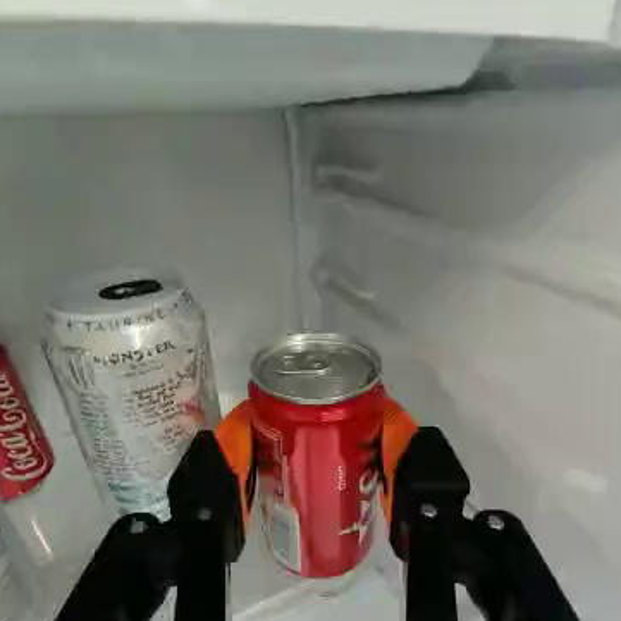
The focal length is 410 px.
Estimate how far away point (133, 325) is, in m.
0.157
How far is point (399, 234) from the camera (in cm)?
25.9
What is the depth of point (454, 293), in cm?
22.7
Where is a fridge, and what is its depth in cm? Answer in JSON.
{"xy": [532, 160], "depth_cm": 17.1}
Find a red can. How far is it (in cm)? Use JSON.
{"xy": [313, 389], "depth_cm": 15.4}
